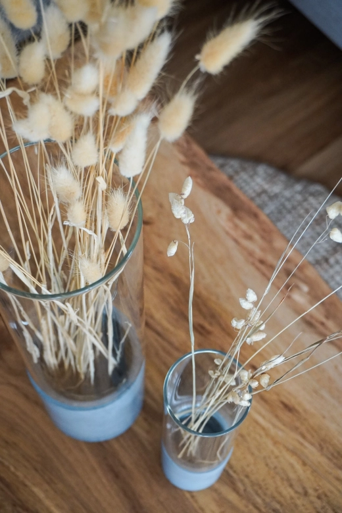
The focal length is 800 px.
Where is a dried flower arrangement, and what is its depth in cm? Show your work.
Pixel: (250, 331)
Opposite edges: (193, 455), (341, 179)
Size in the image = √((341 − 193)² + (455 − 179)²) = 313 px
Actual size ≈ 24.4 cm
Depth = focal length × actual size / size in the image = 800 × 24.4 / 313 = 62.4 cm
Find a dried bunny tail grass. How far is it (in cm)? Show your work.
Pixel: (148, 66)
Opposite edges: (133, 93), (167, 32)
Size in the image = √((167 − 133)² + (93 − 32)²) = 70 px
Actual size ≈ 4.4 cm
Depth = focal length × actual size / size in the image = 800 × 4.4 / 70 = 50.3 cm
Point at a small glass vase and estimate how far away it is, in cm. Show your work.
Pixel: (187, 442)
Opposite edges: (196, 350), (196, 490)
Size in the image = 490 − 350 = 140 px
Actual size ≈ 12.1 cm
Depth = focal length × actual size / size in the image = 800 × 12.1 / 140 = 69.1 cm
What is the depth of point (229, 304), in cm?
81.3
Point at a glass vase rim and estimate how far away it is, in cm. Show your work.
Pixel: (177, 419)
Opposite edges: (179, 358), (218, 436)
Size in the image = √((218 − 179)² + (436 − 358)²) = 87 px
Actual size ≈ 7.0 cm
Depth = focal length × actual size / size in the image = 800 × 7.0 / 87 = 64.4 cm
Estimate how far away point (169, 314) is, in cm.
81.3
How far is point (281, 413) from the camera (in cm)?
76.3
